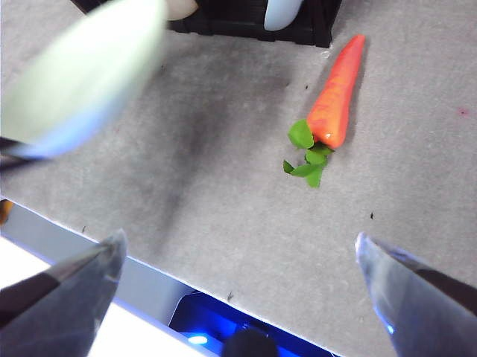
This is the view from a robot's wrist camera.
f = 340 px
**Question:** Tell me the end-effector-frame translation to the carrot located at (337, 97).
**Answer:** 0.095 metres right / 0.024 metres up / 0.233 metres forward

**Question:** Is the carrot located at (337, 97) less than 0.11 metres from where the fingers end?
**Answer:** No

